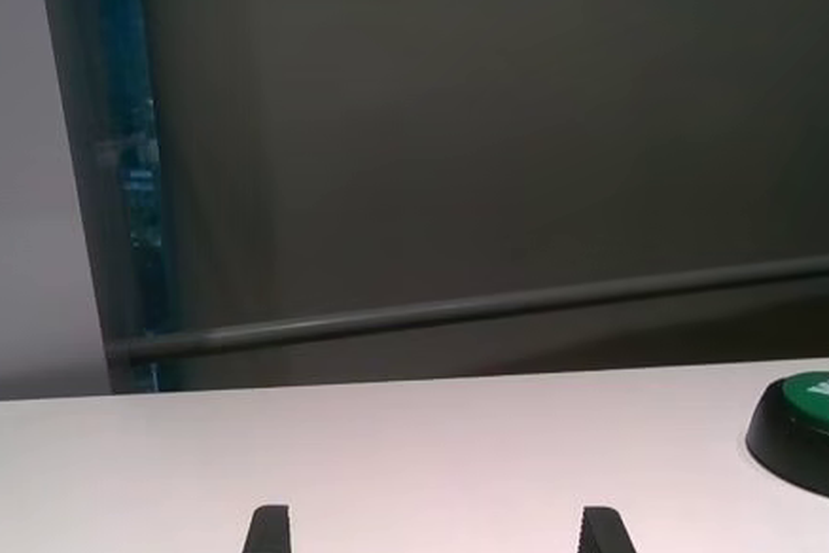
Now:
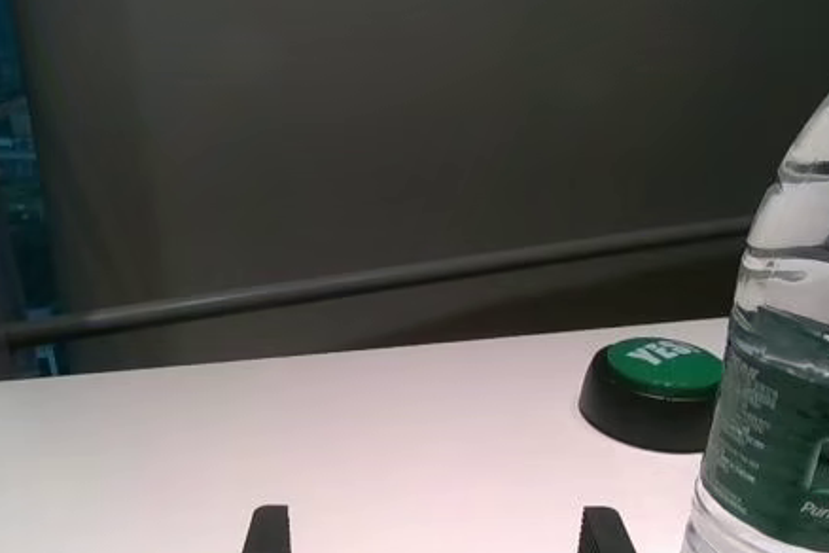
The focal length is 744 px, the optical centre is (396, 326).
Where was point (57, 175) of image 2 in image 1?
[181, 197]
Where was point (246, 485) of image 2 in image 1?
[380, 515]
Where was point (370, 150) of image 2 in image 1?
[488, 173]
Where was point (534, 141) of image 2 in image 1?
[660, 162]
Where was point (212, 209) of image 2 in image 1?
[329, 232]
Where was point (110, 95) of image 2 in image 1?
[234, 120]
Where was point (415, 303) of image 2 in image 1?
[530, 331]
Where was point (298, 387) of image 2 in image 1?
[427, 412]
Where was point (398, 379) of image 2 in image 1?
[533, 408]
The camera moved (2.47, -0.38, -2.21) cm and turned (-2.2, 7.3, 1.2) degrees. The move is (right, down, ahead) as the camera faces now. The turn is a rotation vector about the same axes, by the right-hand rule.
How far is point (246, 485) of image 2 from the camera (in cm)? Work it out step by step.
Match in image 1: (380, 515)
Lens distortion: small
With the camera's turn undone = (380, 515) rotated by (2.2, -7.3, -1.2) degrees = (289, 488)
Parallax in x = 289 - 246 = 43 px
Pixels from centre = 289 - 396 = -107 px
Depth = (focal length * move right - pixels from centre * move ahead) / parallax = (744 * 2.47 - (-107) * (-2.21)) / 43 = (1837.68 - 236.47) / 43 = 1601.21 / 43 = 37.2 cm
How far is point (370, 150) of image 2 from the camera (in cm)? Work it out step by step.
Match in image 1: (488, 173)
Lens distortion: small
With the camera's turn undone = (488, 173) rotated by (2.2, -7.3, -1.2) degrees = (390, 143)
Parallax in x = 390 - 370 = 20 px
Pixels from centre = 390 - 396 = -6 px
Depth = (focal length * move right - pixels from centre * move ahead) / parallax = (744 * 2.47 - (-6) * (-2.21)) / 20 = (1837.68 - 13.26) / 20 = 1824.42 / 20 = 91.2 cm
